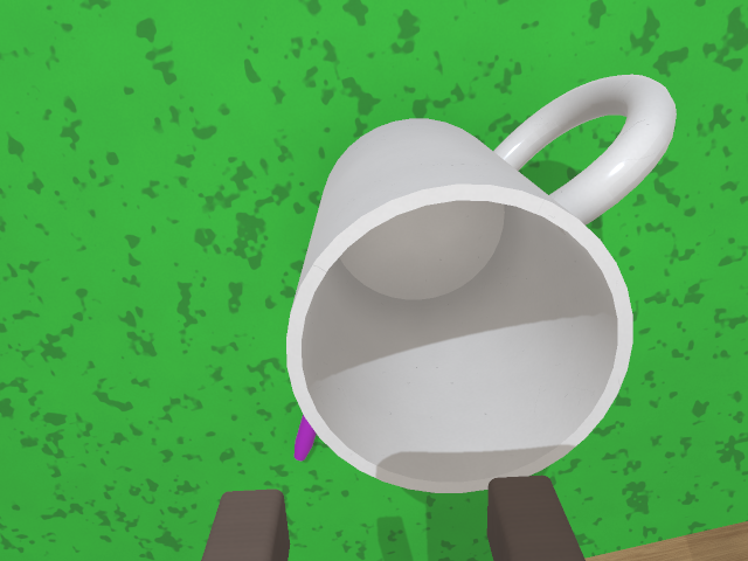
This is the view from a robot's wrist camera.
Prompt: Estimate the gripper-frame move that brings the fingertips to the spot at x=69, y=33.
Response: 3.9 inches to the left; 3.0 inches up; 5.2 inches forward.

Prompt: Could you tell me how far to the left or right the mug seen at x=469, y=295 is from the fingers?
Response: 1.3 inches to the right.

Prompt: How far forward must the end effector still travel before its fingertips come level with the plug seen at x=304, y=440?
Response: 4.9 inches.

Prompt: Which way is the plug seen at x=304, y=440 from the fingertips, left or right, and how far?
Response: 1.1 inches to the left.

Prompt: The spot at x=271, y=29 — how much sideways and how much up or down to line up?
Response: 1.3 inches to the left; 3.1 inches up.

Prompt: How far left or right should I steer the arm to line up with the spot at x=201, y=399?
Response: 2.8 inches to the left.

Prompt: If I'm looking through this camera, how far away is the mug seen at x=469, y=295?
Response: 8.4 inches.

